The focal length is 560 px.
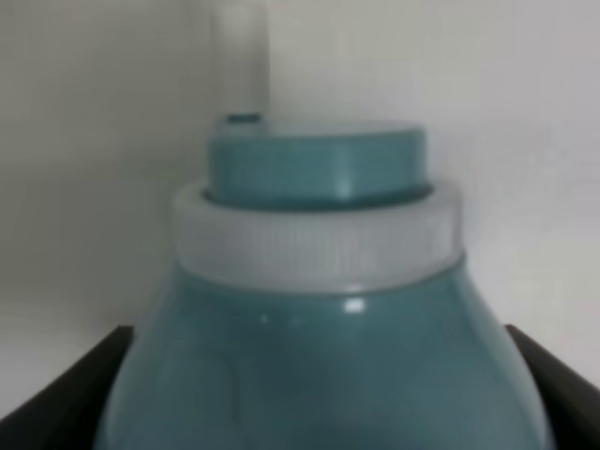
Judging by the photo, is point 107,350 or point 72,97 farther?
point 72,97

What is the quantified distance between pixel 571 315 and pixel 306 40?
104 mm

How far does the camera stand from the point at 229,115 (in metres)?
0.145

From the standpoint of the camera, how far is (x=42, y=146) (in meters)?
0.146

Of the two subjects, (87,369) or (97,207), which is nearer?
(87,369)

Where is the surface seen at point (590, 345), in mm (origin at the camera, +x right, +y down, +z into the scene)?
(82, 33, 161)

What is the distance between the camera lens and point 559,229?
153 mm

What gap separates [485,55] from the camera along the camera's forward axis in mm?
143

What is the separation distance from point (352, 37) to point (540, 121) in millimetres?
53

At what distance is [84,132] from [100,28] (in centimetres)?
2.6

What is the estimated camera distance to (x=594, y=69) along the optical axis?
0.472 feet

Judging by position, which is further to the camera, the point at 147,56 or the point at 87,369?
the point at 147,56

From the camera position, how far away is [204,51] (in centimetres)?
14.1

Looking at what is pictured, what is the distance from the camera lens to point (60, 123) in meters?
0.145

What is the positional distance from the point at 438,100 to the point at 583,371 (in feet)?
0.289

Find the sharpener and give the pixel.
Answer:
[319, 310]

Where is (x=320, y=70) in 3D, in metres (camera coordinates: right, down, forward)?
(0.006, -0.040, 0.143)

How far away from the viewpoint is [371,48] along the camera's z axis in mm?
142
